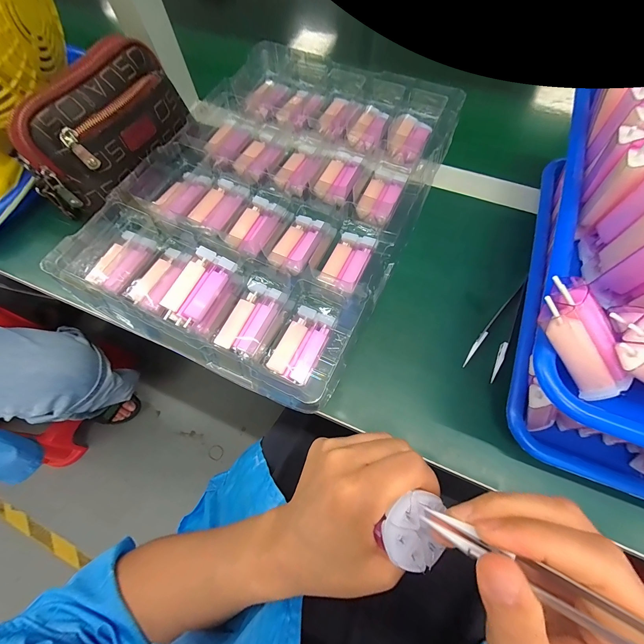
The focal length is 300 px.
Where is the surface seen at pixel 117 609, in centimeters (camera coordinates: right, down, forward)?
(-14.1, 19.8, 20.8)

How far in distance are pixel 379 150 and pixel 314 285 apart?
20.9cm

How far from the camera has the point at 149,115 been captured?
0.326 m

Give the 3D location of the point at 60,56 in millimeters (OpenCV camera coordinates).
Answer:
(-294, -297, 337)

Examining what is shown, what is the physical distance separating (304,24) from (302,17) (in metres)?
0.043

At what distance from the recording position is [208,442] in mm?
980

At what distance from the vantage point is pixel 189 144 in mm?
359

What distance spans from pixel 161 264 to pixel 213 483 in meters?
0.343

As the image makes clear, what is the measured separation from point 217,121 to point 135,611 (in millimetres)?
495

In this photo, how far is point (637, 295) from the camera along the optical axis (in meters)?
0.188

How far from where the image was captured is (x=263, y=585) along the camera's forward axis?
0.617 ft

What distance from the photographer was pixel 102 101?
0.971 ft

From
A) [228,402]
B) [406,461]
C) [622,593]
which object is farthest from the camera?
[228,402]

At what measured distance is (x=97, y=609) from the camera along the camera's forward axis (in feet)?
0.681

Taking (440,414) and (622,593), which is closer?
(622,593)

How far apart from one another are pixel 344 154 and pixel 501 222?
0.649ft

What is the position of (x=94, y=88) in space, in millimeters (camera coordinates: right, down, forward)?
(-219, -225, 289)

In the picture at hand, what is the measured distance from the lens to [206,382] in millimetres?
974

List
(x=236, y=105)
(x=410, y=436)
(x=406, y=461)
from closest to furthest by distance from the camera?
(x=406, y=461) → (x=410, y=436) → (x=236, y=105)

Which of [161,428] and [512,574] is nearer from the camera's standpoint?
[512,574]

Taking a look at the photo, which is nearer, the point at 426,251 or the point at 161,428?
the point at 426,251

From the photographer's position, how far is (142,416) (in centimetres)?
101.9

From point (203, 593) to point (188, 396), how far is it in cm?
88.6
